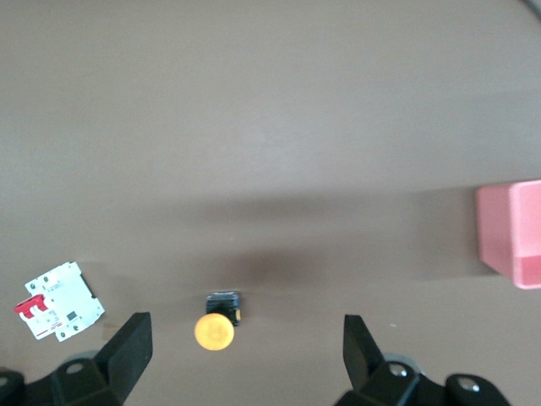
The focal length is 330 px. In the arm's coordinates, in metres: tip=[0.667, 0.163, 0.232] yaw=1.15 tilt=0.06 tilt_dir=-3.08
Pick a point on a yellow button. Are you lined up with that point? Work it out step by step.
Yellow button: at (215, 330)
Where the gripper would land: (267, 240)
Offset right in the image ≈ -0.051 m
Offset up in the image ≈ -0.079 m
Image right, in the arm's axes = (cos(yaw), sin(yaw)) = (cos(1.15), sin(1.15)) = (0.408, 0.913)
Image up, in the arm's axes = (-sin(yaw), cos(yaw)) = (-0.913, 0.408)
Move = offset right · image right + offset up · image up = -0.051 · (0.408, 0.913) + (-0.079) · (-0.913, 0.408) = (0.051, -0.079) m
New position = tip + move = (0.667, 0.163) + (0.051, -0.079) = (0.718, 0.084) m
Length of the move = √(0.051² + (-0.079)²) = 0.094 m
Lined up (within 0.02 m)? 0.094 ≥ 0.02, so no
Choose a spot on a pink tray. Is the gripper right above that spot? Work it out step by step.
Pink tray: at (508, 207)
Where the gripper would land: (267, 240)
Offset right in the image ≈ 0.253 m
Offset up in the image ≈ 0.043 m
Image right, in the arm's axes = (cos(yaw), sin(yaw)) = (cos(1.15), sin(1.15)) = (0.408, 0.913)
Image up, in the arm's axes = (-sin(yaw), cos(yaw)) = (-0.913, 0.408)
Move = offset right · image right + offset up · image up = 0.253 · (0.408, 0.913) + 0.043 · (-0.913, 0.408) = (0.064, 0.249) m
New position = tip + move = (0.667, 0.163) + (0.064, 0.249) = (0.731, 0.412) m
Length of the move = √(0.064² + 0.249²) = 0.257 m
Lined up (within 0.02 m)? 0.257 ≥ 0.02, so no
